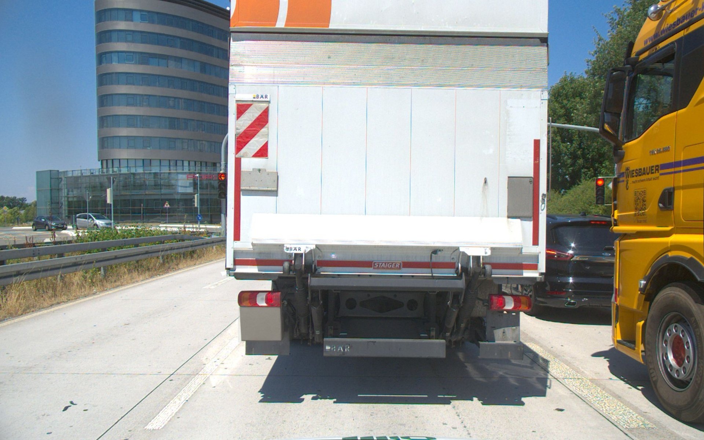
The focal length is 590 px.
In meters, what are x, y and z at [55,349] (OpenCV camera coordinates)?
(-3.48, 1.46, 6.82)

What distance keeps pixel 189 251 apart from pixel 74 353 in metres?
13.9

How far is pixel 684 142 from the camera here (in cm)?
482

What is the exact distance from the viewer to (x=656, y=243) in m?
5.18

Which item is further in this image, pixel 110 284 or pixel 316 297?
pixel 110 284

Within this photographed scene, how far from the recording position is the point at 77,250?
1239cm

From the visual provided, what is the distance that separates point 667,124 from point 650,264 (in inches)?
46.9

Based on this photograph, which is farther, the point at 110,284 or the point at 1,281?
the point at 110,284

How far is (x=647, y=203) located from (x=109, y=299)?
9175 mm

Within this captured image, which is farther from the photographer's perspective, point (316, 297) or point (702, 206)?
point (316, 297)

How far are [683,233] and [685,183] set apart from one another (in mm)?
388

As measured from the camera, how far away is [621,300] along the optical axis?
19.2 feet

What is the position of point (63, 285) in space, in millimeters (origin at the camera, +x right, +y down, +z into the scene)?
(-5518, 1233, 11112)

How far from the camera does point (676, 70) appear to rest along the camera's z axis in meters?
5.19

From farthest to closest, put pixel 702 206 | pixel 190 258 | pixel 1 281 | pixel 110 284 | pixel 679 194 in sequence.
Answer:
pixel 190 258, pixel 110 284, pixel 1 281, pixel 679 194, pixel 702 206

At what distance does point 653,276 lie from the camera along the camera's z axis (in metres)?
5.14

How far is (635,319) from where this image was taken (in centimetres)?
583

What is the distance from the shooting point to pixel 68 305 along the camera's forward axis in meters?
10.1

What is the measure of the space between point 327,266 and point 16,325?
6041mm

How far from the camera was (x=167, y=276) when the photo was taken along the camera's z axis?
15.1 m

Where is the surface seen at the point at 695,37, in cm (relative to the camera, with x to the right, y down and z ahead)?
(274, -138, 480)

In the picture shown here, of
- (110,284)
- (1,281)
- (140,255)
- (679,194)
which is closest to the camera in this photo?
(679,194)

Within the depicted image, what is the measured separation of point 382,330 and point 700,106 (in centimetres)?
310
